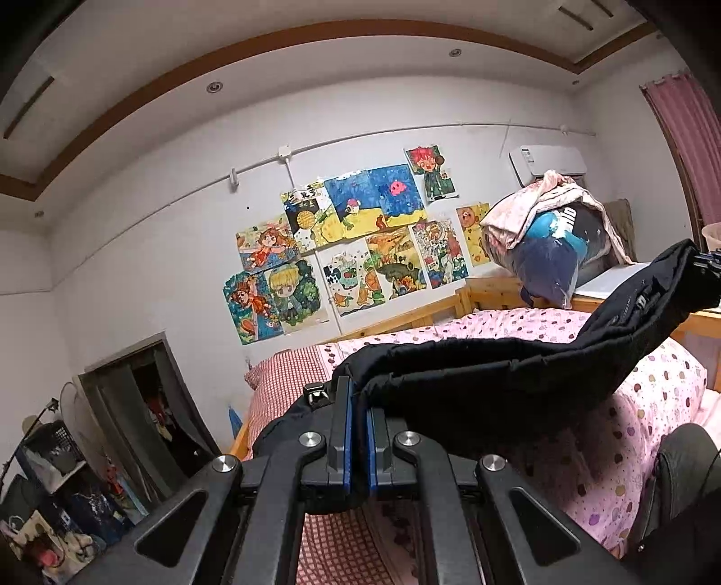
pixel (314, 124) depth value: 129 centimetres
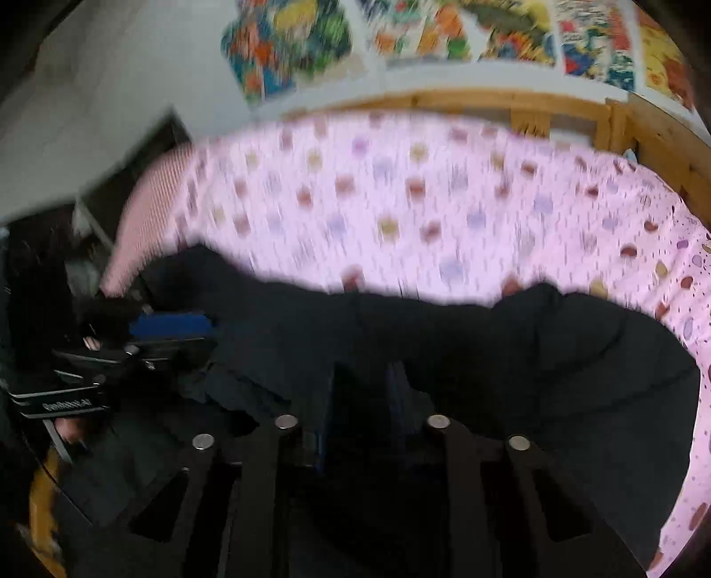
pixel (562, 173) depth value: 18 centimetres
